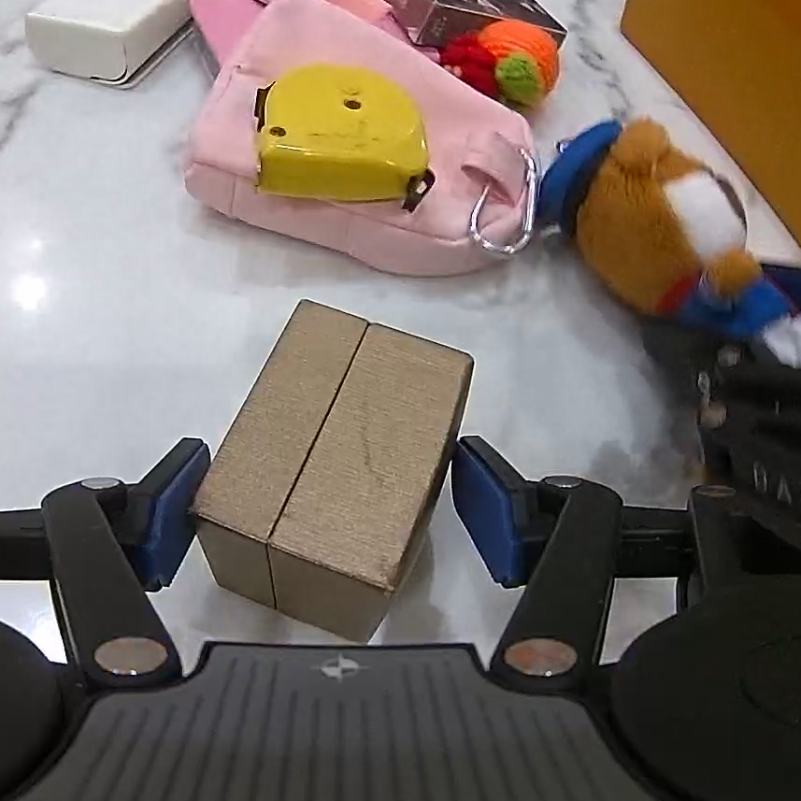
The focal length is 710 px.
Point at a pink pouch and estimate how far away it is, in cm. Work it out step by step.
Location: (474, 221)
Edge pixels: (215, 81), (533, 218)
Size in the image = √((533 - 215)² + (218 - 81)²) = 346 px
Actual size ≈ 11.6 cm
Distance from the camera = focal length × actual size / size in the image = 710 × 11.6 / 346 = 23.8 cm
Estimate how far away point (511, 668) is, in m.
0.061
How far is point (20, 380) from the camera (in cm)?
19.6
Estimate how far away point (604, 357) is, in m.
0.228
